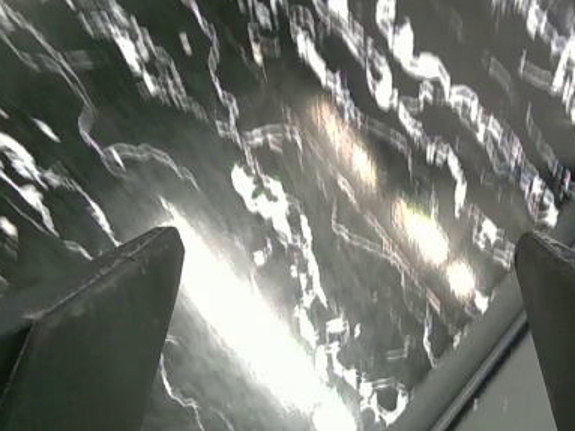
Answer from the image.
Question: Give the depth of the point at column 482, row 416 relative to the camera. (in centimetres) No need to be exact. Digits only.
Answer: 43

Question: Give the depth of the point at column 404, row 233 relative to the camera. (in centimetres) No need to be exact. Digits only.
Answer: 43

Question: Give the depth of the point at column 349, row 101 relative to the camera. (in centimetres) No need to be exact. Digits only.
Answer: 43

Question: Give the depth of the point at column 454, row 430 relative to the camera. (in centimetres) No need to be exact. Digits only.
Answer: 43

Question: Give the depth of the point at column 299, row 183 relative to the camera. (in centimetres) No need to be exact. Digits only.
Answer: 41

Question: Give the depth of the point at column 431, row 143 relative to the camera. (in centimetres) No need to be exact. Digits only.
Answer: 45

